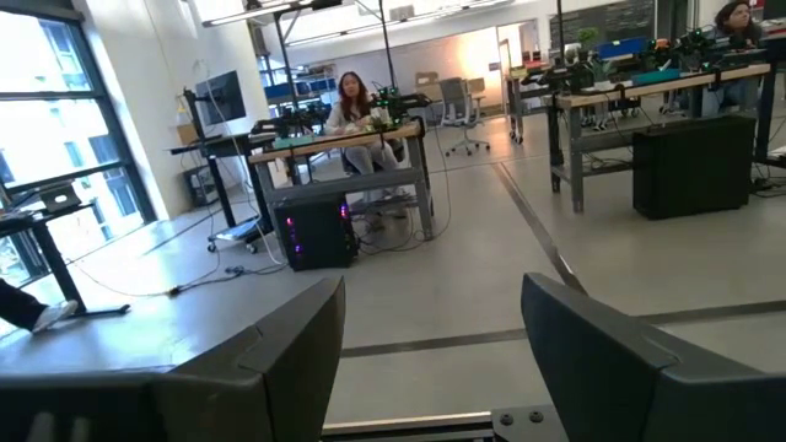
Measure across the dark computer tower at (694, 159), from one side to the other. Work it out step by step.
Actual size ≈ 56.2 cm
Opposite edges: (689, 121), (701, 211)
Size in pixels = √((701 - 689)² + (211 - 121)²) = 91 px
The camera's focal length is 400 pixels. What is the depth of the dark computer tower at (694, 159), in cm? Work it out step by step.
Depth = focal length · actual size / size in pixels = 400 · 56.2 / 91 = 247.0 cm
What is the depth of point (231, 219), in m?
4.06
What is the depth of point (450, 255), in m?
2.50
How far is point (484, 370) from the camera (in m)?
1.52
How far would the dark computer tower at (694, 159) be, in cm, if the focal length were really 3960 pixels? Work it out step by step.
Depth = focal length · actual size / size in pixels = 3960 · 56.2 / 91 = 2445.6 cm
